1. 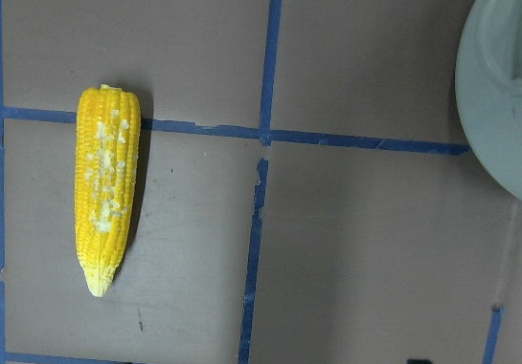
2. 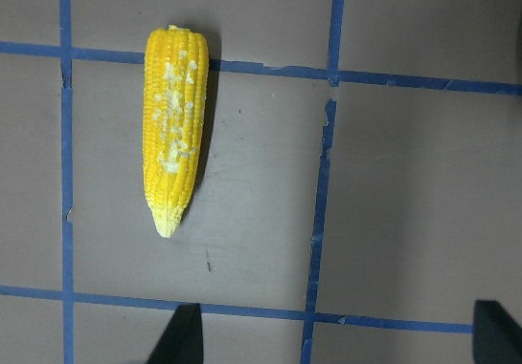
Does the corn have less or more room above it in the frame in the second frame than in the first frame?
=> less
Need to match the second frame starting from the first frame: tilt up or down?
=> down
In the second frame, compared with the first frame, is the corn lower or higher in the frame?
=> higher
